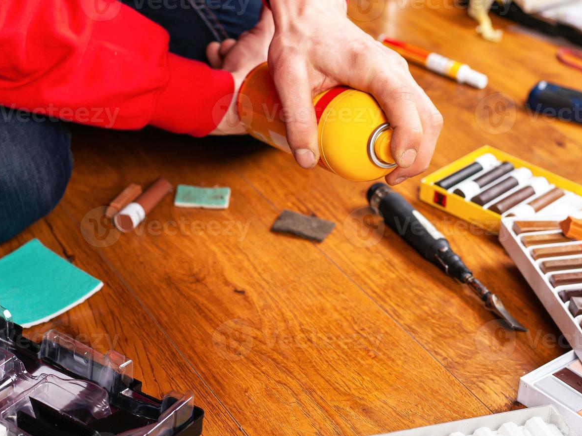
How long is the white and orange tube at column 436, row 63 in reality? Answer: 134 millimetres
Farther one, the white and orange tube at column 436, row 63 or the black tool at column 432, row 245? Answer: The white and orange tube
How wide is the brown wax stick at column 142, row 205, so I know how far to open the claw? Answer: 18 millimetres
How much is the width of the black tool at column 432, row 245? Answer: 26 millimetres
